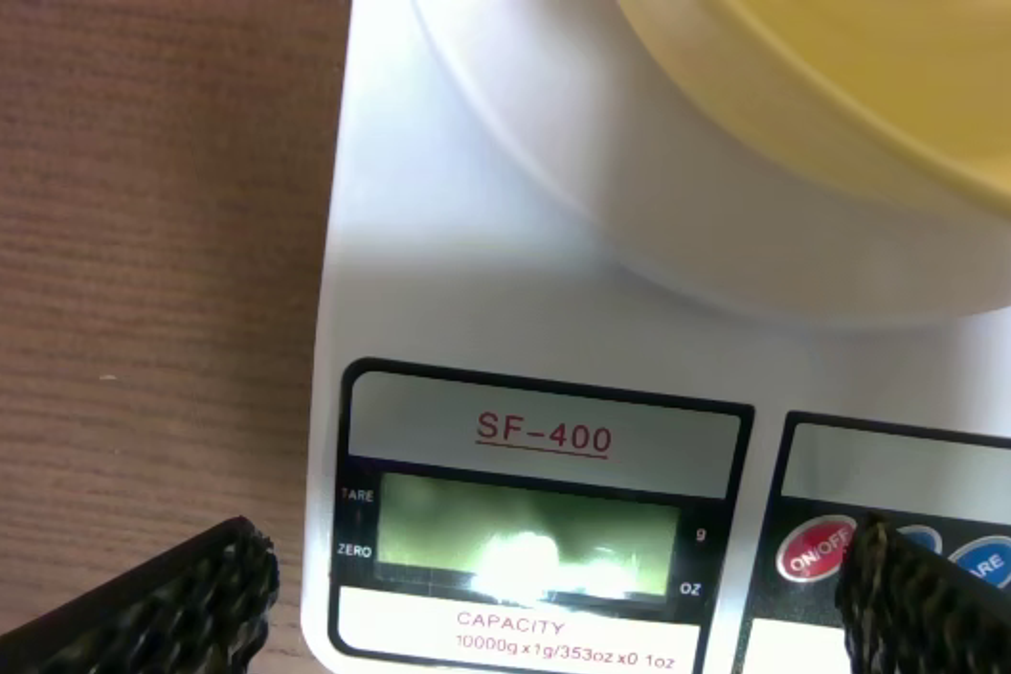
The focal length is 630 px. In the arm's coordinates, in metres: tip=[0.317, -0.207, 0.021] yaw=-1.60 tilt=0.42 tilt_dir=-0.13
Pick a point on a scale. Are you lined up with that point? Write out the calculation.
Scale: at (607, 456)
Where the gripper would land: (555, 539)
Gap right in the image: about 0.009 m
Gap up in the image: about 0.015 m
Image right, in the arm's axes = (cos(yaw), sin(yaw)) = (cos(-1.60), sin(-1.60)) = (-0.029, -1.000)
Image up, in the arm's axes = (-sin(yaw), cos(yaw)) = (1.000, -0.029)
Move = gap right * image right + gap up * image up = 0.009 * (-0.029, -1.000) + 0.015 * (1.000, -0.029) = (0.015, -0.009) m
Target = tip + move = (0.317, -0.207) + (0.015, -0.009) = (0.332, -0.216) m
Distance to move = sqrt(0.015^2 + (-0.009)^2) = 0.017 m
Lined up (within 0.02 m)? 0.017 < 0.02, so yes
